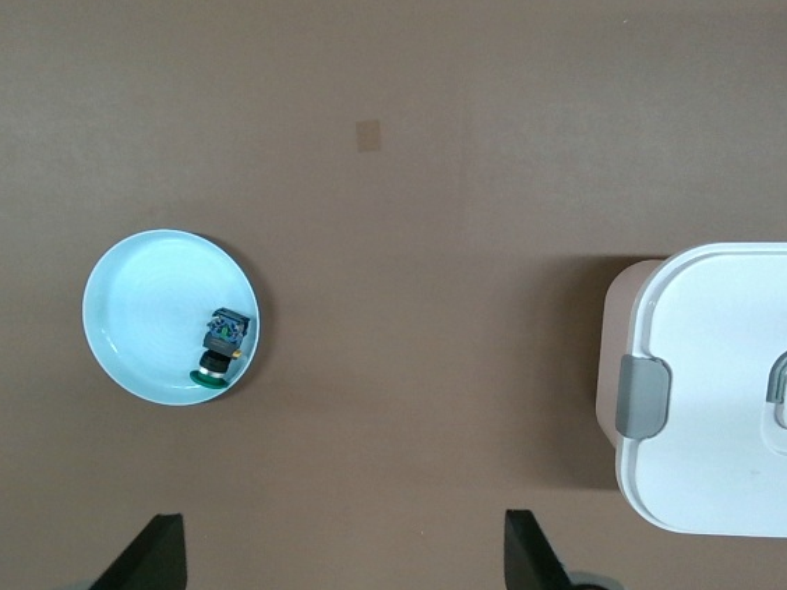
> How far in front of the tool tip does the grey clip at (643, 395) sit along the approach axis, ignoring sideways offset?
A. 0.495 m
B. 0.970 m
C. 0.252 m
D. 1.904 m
C
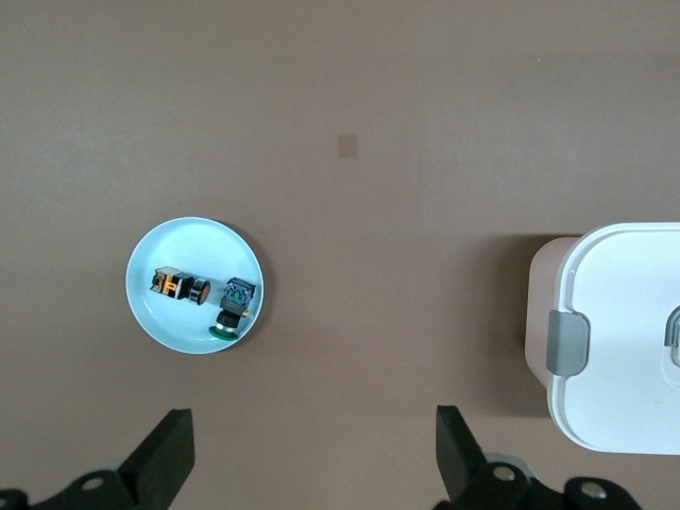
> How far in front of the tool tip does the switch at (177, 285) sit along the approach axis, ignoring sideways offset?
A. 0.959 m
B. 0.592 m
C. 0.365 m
C
